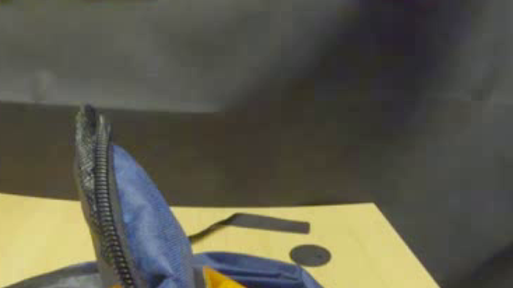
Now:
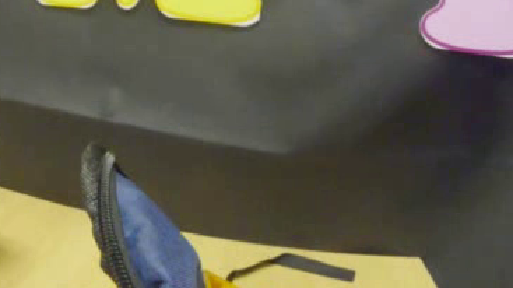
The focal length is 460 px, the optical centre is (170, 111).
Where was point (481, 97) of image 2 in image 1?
[404, 36]
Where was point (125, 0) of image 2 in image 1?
out of view
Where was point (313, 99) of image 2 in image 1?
[237, 57]
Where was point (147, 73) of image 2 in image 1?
[72, 52]
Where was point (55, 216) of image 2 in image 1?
[9, 206]
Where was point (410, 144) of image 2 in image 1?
[340, 90]
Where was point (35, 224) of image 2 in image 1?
out of view
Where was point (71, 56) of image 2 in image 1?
out of view
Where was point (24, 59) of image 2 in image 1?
out of view
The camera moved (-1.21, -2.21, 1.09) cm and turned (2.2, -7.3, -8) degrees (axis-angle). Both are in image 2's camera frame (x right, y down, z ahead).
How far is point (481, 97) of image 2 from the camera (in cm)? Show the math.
In image 1: (404, 36)
Lens distortion: too large to triangulate
Depth by eye ≈ 50.1 cm
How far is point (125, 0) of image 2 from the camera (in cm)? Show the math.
In image 1: out of view, so can't triangulate
Depth by eye ≈ 65.1 cm
